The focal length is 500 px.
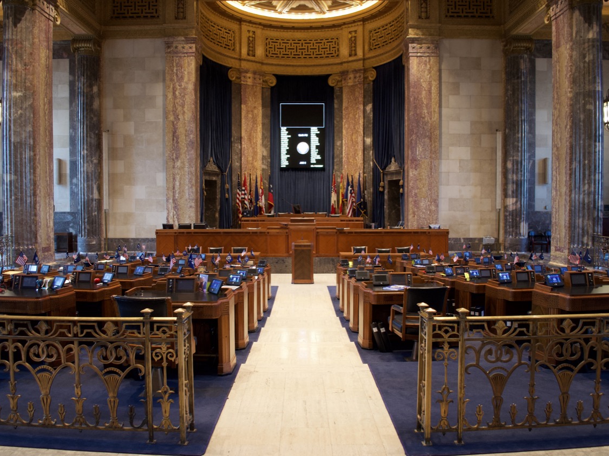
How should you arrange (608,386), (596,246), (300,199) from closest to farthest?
(608,386)
(596,246)
(300,199)

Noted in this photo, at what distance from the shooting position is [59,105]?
16.7 metres

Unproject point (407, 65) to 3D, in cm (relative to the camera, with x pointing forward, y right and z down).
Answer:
(1663, 342, -540)

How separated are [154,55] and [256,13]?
18.5ft

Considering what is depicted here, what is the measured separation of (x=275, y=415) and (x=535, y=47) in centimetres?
1642

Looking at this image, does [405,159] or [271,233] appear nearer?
[271,233]

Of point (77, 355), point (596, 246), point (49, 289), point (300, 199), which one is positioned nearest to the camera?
point (77, 355)

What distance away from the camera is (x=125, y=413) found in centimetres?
429

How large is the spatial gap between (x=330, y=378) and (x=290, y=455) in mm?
1761

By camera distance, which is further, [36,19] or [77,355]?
[36,19]

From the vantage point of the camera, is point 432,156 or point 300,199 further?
point 300,199

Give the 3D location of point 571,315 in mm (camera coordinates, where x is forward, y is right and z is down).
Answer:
(3939, 2082, 683)

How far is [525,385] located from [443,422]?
1.72 m

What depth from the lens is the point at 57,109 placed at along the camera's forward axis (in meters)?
16.7

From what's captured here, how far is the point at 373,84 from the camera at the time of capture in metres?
20.2

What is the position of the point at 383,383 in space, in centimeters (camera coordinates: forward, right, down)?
(511, 81, 159)

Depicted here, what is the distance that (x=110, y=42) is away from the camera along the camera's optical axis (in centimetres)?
1650

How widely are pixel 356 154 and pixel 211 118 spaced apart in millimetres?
6091

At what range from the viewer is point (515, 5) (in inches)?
616

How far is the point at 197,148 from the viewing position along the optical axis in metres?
16.7

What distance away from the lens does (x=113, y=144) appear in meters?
16.7

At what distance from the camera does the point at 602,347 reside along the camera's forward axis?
4084mm

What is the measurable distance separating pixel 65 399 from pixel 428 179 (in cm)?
1380
